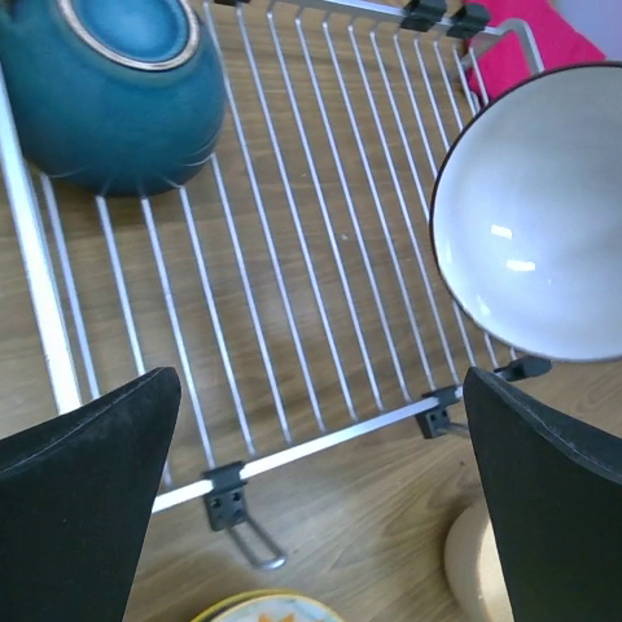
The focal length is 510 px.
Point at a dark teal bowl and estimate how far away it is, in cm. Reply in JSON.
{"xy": [118, 115], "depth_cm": 23.1}
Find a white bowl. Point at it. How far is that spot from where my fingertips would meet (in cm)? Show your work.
Where the fingertips would meet: pixel (319, 381), depth ≈ 14.9 cm
White bowl: pixel (585, 236), depth ≈ 21.3 cm
Forward = object depth - fingertip depth = 21.3 - 14.9 = 6.4 cm
Right of the fingertips ≈ 10.9 cm
Down from the fingertips ≈ -5.3 cm
Distance = √(forward² + right² + down²) = √(6.4² + 10.9² + (-5.3)²) = 13.7 cm
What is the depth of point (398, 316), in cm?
41.7
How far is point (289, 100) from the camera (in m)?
0.410
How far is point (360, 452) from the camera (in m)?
0.369
